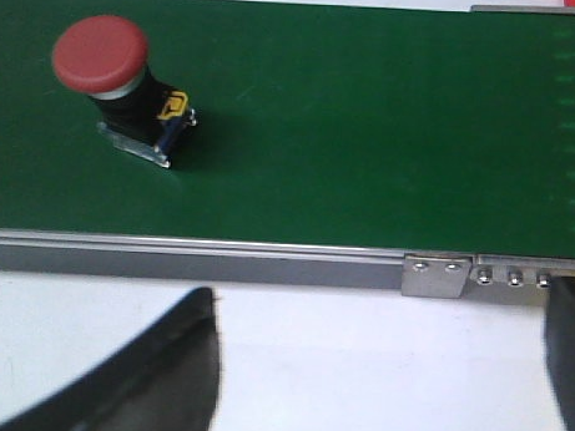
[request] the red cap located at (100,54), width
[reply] ~3.7 centimeters
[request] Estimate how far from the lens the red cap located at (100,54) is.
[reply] ~25.3 centimeters
